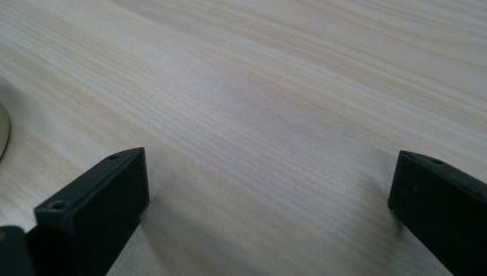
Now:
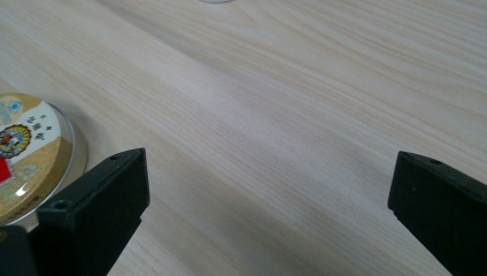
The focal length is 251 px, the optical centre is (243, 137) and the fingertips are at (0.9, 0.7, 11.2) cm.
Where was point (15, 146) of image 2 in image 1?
out of view
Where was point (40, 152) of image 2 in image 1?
out of view
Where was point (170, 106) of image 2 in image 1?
[126, 74]
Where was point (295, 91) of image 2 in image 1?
[281, 53]
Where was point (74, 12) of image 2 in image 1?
out of view
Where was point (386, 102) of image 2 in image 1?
[390, 62]
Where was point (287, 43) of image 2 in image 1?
[269, 4]
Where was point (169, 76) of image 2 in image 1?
[126, 41]
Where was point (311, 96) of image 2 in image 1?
[300, 57]
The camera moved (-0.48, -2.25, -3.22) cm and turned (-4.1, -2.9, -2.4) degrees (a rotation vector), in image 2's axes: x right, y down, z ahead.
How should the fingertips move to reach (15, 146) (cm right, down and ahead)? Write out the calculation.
Same point in image 1: out of view, so can't triangulate
Depth by eye ~ 12.0 cm
Right of the camera = (x - centre x) * depth / focal length = (15 - 243) * 12.0 / 251 = -10.9 cm
Down from the camera = (y - centre y) * depth / focal length = (146 - 137) * 12.0 / 251 = 0.4 cm
From the fingertips = (right, down, depth) - fingertips = (-10.9, 0.4, 12.0) - (0.9, 0.7, 11.2) = (-11.8, -0.3, 0.8) cm
Between the fingers? no
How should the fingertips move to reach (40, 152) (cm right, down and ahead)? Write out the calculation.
Same point in image 1: out of view, so can't triangulate
Depth by eye ~ 11.9 cm
Right of the camera = (x - centre x) * depth / focal length = (40 - 243) * 11.9 / 251 = -9.6 cm
Down from the camera = (y - centre y) * depth / focal length = (152 - 137) * 11.9 / 251 = 0.7 cm
From the fingertips = (right, down, depth) - fingertips = (-9.6, 0.7, 11.9) - (0.9, 0.7, 11.2) = (-10.5, 0.0, 0.7) cm
Between the fingers? no
